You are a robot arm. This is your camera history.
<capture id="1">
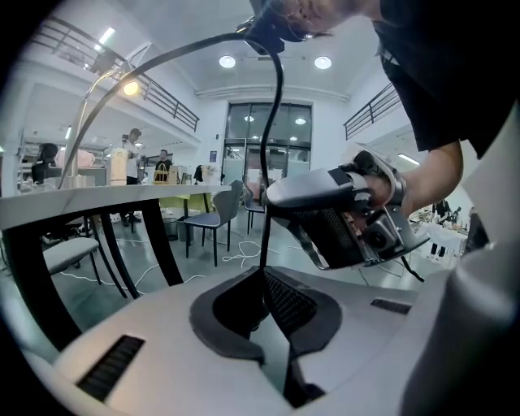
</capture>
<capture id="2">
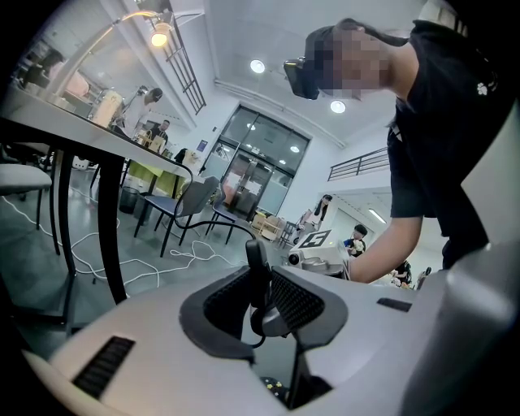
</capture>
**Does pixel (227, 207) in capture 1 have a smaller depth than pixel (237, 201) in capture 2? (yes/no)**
yes

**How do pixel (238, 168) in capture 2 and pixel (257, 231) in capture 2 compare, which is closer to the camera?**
pixel (257, 231) in capture 2

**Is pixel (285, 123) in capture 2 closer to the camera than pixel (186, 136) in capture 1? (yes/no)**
no

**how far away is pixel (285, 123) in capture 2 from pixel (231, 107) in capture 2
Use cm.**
roughly 234 cm

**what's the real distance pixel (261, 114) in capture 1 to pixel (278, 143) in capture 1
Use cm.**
roughly 146 cm

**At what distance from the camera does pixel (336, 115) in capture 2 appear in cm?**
roughly 352 cm

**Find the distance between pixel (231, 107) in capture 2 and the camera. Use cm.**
roughly 413 cm

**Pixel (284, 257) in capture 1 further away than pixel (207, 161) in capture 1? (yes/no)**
no

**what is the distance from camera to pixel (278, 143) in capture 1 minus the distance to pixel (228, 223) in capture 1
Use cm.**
roughly 308 cm

